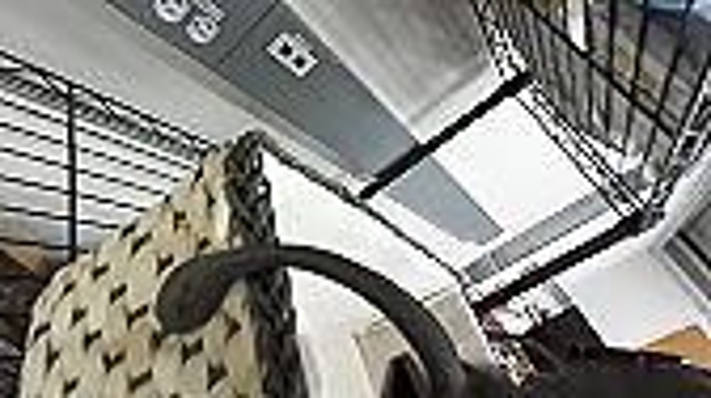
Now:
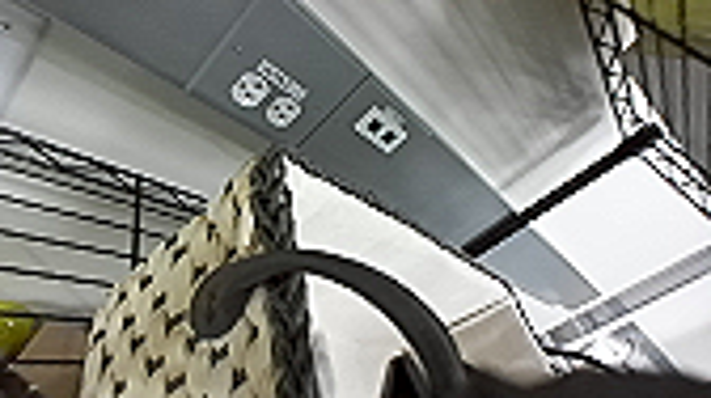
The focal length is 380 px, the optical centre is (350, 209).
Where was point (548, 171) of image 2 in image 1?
[448, 109]
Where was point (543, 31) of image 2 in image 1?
out of view
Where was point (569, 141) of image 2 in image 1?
[464, 83]
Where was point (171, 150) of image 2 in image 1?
[99, 62]
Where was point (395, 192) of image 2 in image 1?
[311, 118]
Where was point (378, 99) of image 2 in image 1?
[288, 25]
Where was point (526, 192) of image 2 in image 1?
[430, 126]
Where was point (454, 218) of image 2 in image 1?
[368, 146]
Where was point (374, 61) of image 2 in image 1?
out of view
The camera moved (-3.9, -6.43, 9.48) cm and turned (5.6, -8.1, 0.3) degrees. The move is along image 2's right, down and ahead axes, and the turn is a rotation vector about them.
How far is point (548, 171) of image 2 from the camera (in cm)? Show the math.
Same point in image 1: (448, 109)
Lens distortion: small
With the camera's turn undone = (448, 109) rotated by (-5.6, 8.1, -0.3) degrees = (505, 143)
Parallax in x = 505 - 548 = -43 px
Pixels from centre = 505 - 350 = 155 px
Depth = (focal length × move right - pixels from centre × move ahead) / parallax = (380 × (-3.9) - 155 × 9.48) / (-43) = (-1482 - 1469.4) / (-43) = -2951.4 / (-43) = 68.6 cm
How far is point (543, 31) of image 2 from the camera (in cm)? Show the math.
Same point in image 1: out of view, so can't triangulate
Depth ≈ 45.8 cm
